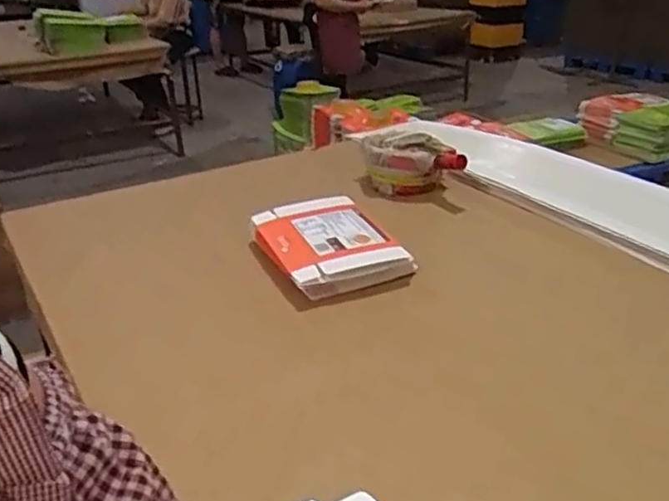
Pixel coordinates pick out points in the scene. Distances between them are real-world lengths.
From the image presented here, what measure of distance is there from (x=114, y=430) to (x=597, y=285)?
117.9 centimetres

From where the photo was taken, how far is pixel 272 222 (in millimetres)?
1363

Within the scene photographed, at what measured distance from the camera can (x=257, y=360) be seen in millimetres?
1834

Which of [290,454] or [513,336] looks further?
[290,454]

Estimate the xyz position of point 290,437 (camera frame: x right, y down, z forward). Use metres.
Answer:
(-0.117, 0.505, 1.776)

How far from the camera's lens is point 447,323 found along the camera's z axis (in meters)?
1.642

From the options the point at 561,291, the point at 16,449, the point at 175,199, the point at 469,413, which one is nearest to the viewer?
the point at 16,449

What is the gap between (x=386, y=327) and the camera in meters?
1.722

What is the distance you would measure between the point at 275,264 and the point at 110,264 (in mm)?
783

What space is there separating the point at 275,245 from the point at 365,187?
517 mm

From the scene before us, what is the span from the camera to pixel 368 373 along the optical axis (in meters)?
1.731

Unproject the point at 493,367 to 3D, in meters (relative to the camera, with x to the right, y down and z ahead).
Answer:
(0.381, 0.280, 1.570)

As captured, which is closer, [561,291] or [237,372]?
[561,291]

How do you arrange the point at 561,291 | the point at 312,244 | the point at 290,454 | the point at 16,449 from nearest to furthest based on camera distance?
the point at 16,449
the point at 312,244
the point at 561,291
the point at 290,454

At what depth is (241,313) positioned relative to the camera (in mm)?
1859

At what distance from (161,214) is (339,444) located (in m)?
0.818

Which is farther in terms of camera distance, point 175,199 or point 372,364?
point 175,199

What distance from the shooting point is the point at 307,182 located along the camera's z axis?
192.6 cm

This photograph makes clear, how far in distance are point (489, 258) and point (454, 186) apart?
25.4 cm

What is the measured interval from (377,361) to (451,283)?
0.291m

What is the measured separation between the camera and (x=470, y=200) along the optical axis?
1.658 m

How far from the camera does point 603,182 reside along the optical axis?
5.498 feet

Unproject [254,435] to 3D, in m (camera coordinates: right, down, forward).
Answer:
(-0.218, 0.502, 1.792)
